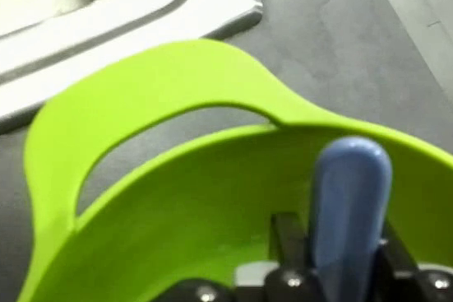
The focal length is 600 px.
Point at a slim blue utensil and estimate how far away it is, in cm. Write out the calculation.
Location: (353, 181)
Opposite edges: (310, 228), (381, 235)
Apparent size = √((381 − 310)² + (235 − 228)²) = 71 px
Physical size ≈ 1.7 cm
Depth = focal length × physical size / apparent size = 600 × 1.7 / 71 = 14.4 cm
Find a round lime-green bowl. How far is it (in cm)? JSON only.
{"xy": [176, 227], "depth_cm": 22.8}
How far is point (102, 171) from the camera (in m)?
0.279
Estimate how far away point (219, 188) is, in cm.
22.0
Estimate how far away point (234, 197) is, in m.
0.227
